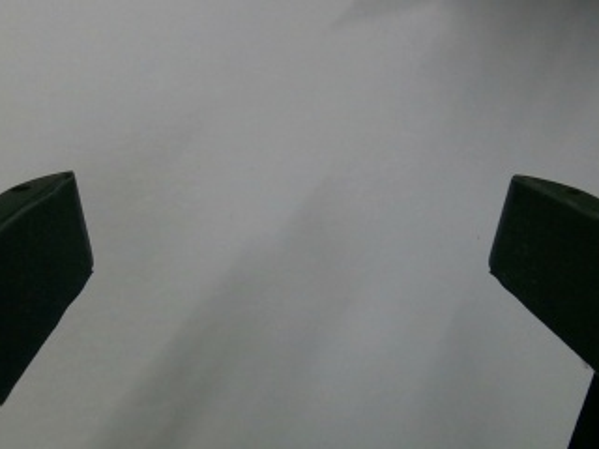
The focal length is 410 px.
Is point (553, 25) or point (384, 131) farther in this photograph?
point (553, 25)

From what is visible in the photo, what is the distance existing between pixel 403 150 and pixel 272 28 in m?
0.099

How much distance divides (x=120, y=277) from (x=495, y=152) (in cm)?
17.9

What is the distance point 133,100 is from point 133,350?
11.7 cm

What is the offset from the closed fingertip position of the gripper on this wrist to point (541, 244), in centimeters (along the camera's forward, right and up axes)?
(-2.7, 5.0, -0.8)

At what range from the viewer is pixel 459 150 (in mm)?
201

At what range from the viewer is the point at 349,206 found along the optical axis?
0.178 m

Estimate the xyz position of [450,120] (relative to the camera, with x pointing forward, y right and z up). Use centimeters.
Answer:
(20.8, 7.5, 5.2)

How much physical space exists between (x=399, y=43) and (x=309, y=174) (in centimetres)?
10.3

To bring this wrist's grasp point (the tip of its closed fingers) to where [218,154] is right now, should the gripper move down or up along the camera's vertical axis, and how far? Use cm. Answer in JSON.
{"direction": "up", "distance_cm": 2.7}

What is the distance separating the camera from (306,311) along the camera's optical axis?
155 millimetres

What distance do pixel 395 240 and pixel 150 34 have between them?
0.534 feet

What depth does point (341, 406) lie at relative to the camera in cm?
14.2

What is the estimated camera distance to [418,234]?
0.177 meters

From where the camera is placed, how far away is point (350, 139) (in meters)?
0.195

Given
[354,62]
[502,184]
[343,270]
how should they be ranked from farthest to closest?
[354,62], [502,184], [343,270]

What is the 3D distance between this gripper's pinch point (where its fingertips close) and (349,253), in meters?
0.067

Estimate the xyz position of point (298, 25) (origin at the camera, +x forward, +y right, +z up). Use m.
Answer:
(0.224, -0.001, 0.110)

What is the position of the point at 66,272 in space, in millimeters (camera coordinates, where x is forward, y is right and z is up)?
(76, -46, -9)

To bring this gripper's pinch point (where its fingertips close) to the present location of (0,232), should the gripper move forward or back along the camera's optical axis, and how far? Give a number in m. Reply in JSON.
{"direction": "back", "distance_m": 0.048}

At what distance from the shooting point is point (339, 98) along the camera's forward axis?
206 millimetres

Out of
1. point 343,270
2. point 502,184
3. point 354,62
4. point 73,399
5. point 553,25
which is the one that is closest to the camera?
point 73,399

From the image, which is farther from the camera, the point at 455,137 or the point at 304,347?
the point at 455,137

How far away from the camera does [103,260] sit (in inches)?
6.01

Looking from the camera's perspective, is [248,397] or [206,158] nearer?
[248,397]

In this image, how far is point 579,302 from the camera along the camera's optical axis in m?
0.074

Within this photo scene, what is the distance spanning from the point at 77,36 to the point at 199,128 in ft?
0.287
